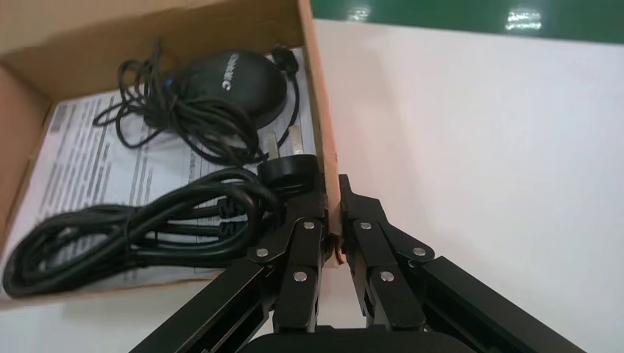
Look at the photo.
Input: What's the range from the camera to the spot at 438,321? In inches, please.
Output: 3.7 inches.
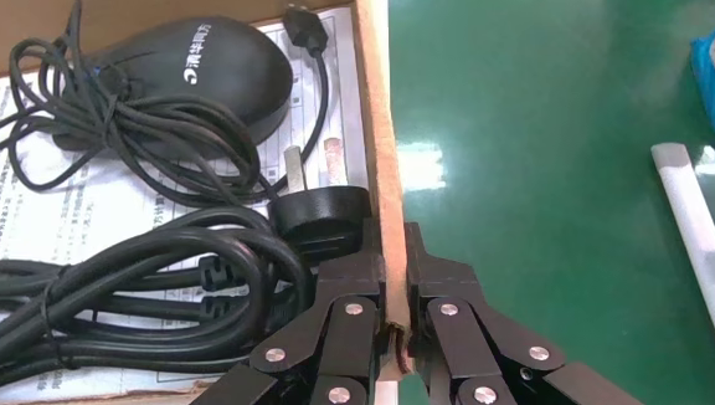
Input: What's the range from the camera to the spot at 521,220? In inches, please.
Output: 33.8 inches.
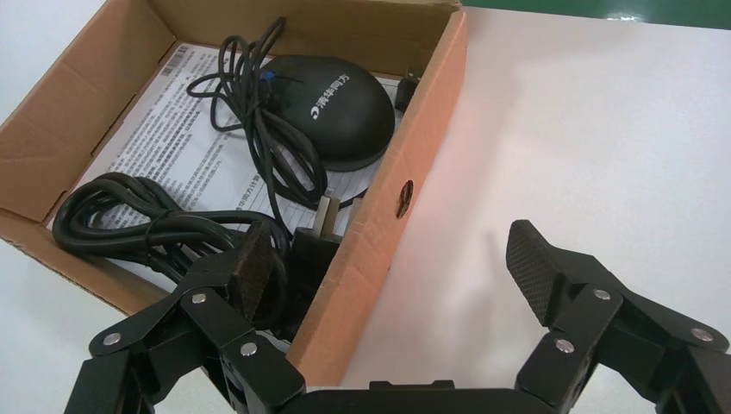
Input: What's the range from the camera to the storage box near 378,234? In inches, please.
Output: 6.1 inches.
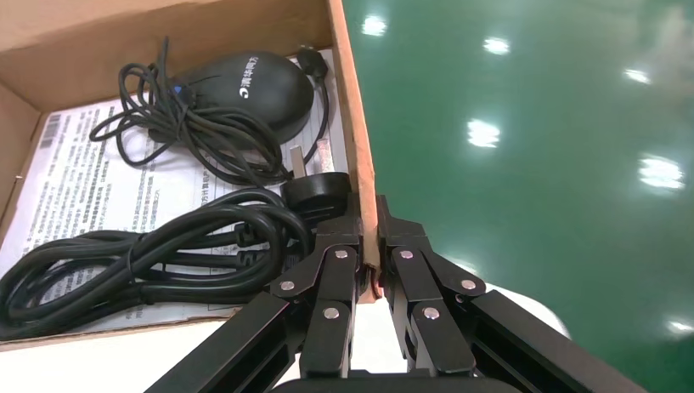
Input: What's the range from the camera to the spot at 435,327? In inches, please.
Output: 3.3 inches.
